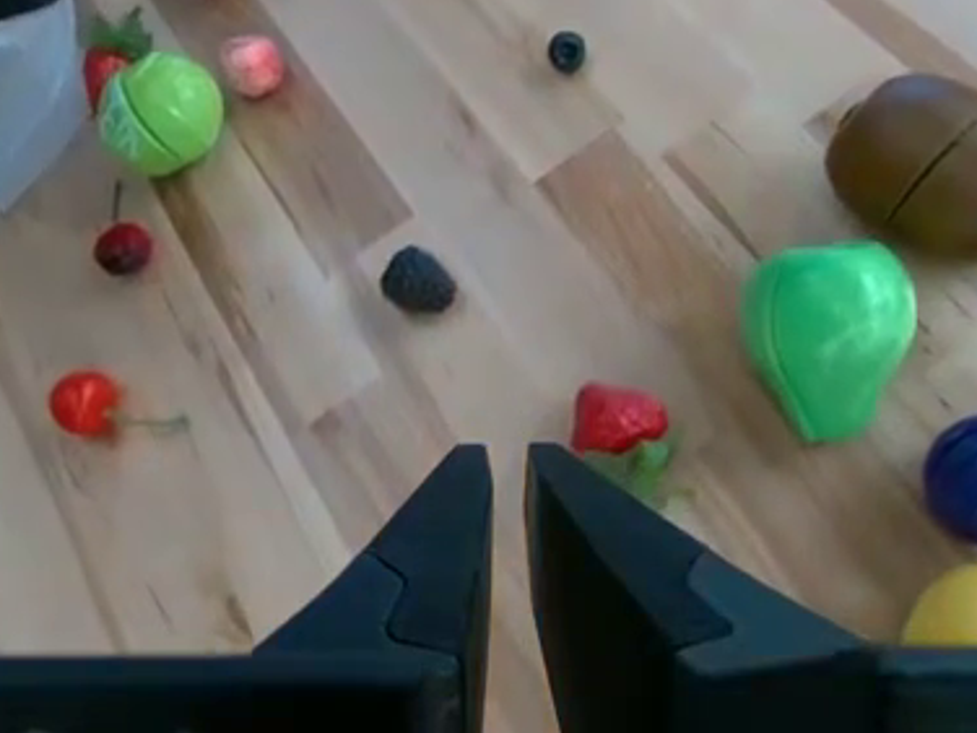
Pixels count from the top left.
Which side of the brown cut fruit at <941, 165> is the inner side, facing the small strawberry at <619, 419>, in the image, left or right? Answer: left
Would the brown cut fruit at <941, 165> mostly fit inside a crop of the image's right half? Answer: yes
Would pushing the dark berry to the right, as seen from the camera, move it toward the small strawberry at <619, 419>? Answer: yes
Suppose the photo is turned upside down. Does the dark berry end up nearer the top than the brown cut fruit at <941, 165>? Answer: yes
